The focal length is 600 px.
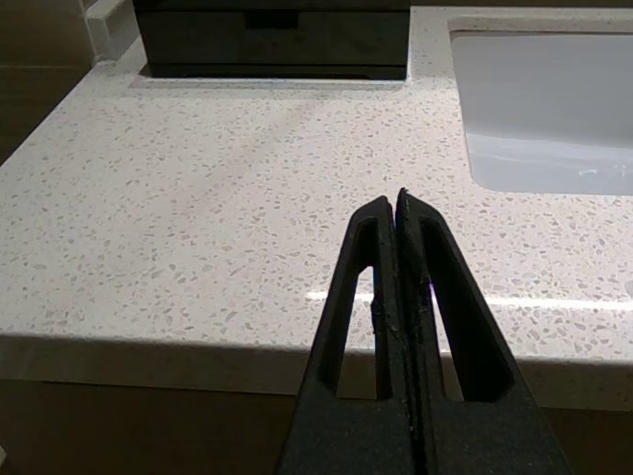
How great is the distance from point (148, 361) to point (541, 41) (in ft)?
1.630

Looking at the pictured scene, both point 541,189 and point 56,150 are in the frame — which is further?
point 541,189

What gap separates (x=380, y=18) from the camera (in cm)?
45.8

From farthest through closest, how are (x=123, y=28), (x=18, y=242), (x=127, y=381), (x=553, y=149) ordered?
1. (x=553, y=149)
2. (x=123, y=28)
3. (x=18, y=242)
4. (x=127, y=381)

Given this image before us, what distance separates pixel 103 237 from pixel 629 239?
0.298m

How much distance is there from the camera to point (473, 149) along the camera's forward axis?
2.094 feet

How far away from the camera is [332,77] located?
1.622ft

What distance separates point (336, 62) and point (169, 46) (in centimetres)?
13.4

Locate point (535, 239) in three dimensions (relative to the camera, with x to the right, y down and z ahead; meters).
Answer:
(0.122, 0.001, 0.329)

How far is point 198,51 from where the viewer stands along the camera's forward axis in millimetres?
489

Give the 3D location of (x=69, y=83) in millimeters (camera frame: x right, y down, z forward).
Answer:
(-223, -138, 554)

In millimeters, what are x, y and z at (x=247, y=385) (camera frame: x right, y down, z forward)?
(-35, 75, 302)

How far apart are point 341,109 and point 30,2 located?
10.97 inches

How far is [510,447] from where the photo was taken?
0.076 m

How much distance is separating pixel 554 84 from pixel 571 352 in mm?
428

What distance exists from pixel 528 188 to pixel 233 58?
31.6 centimetres

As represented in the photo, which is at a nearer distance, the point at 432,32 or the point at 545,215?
the point at 545,215

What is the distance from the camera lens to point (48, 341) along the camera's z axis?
0.978ft

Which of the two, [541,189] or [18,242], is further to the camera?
[541,189]

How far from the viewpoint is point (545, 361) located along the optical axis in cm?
26.8

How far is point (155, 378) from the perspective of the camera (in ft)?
1.004

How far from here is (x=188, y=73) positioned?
1.646 ft

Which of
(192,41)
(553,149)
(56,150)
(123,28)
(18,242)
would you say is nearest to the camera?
(18,242)
